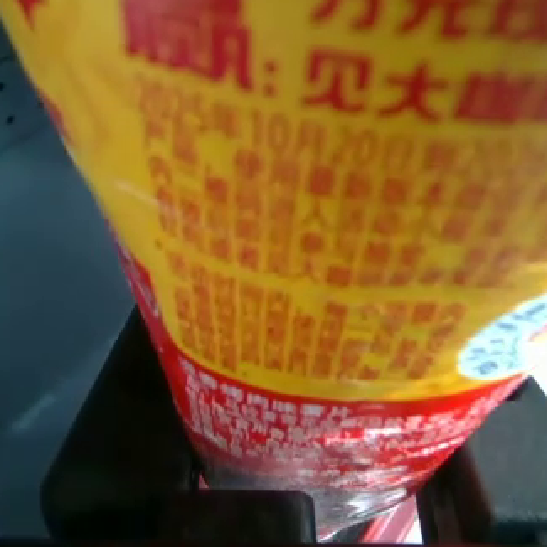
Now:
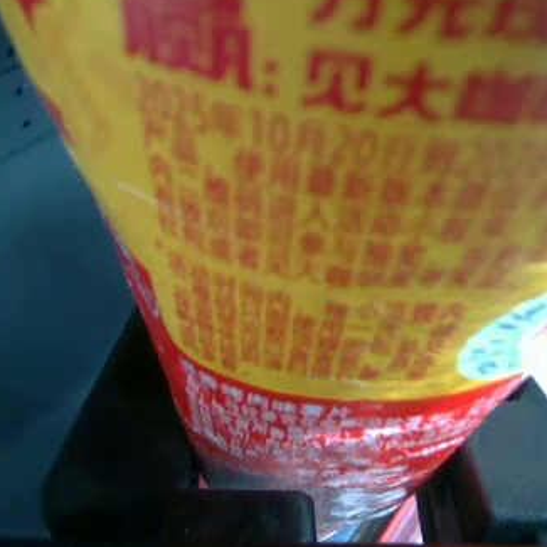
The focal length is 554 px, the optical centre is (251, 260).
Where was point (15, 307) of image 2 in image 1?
[3, 302]
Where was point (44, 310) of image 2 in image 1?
[31, 304]
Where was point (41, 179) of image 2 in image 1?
[27, 174]
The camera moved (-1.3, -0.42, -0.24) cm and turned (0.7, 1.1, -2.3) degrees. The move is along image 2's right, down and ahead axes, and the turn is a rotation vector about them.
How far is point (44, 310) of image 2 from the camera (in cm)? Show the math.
Match in image 1: (31, 304)
Lens distortion: small
With the camera's turn undone = (31, 304) rotated by (-0.7, -1.1, 2.3) degrees = (17, 302)
Parallax in x = 17 - 44 = -27 px
Pixels from centre = 17 - 251 = -234 px
Depth = (focal length * move right - pixels from centre * move ahead) / parallax = (554 * (-1.3) - (-234) * (-0.24)) / (-27) = (-720.2 - 56.16) / (-27) = -776.36 / (-27) = 28.8 cm
